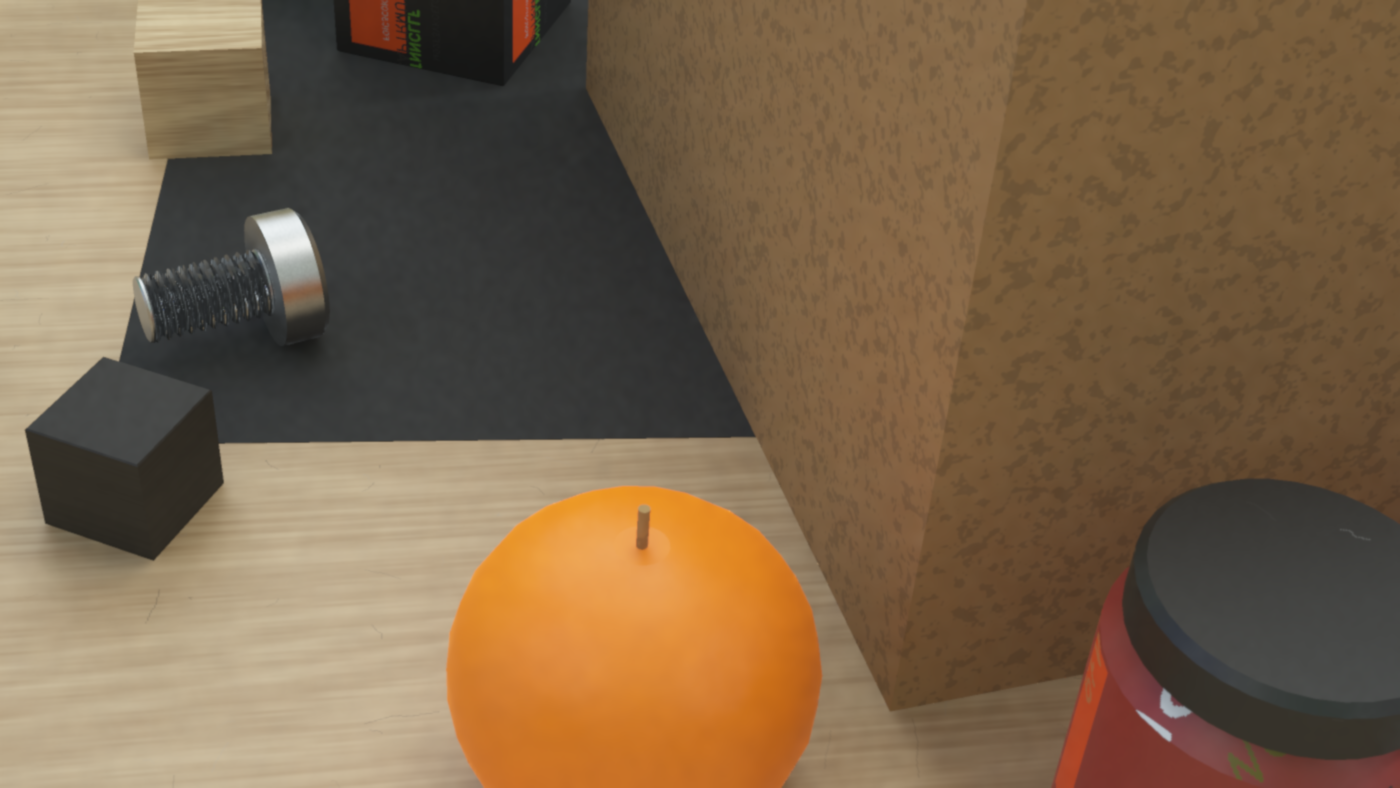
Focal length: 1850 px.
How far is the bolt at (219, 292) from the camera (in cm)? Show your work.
Physical size ≈ 5.1 cm
Edge pixels: (138, 313), (322, 267)
Size in the image = sqrt((322 - 138)^2 + (313 - 267)^2) = 190 px
Distance from the camera = focal length * physical size / size in the image = 1850 * 5.1 / 190 = 49.7 cm
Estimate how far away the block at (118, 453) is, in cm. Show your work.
Physical size ≈ 5.1 cm
Edge pixels: (30, 424), (218, 487)
Size in the image = sqrt((218 - 30)^2 + (487 - 424)^2) = 198 px
Distance from the camera = focal length * physical size / size in the image = 1850 * 5.1 / 198 = 47.7 cm
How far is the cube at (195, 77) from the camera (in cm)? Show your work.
Physical size ≈ 4.0 cm
Edge pixels: (138, 80), (267, 74)
Size in the image = sqrt((267 - 138)^2 + (80 - 74)^2) = 129 px
Distance from the camera = focal length * physical size / size in the image = 1850 * 4.0 / 129 = 57.4 cm
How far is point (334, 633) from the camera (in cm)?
45.1
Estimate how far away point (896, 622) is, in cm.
43.0
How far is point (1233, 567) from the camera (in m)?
0.345
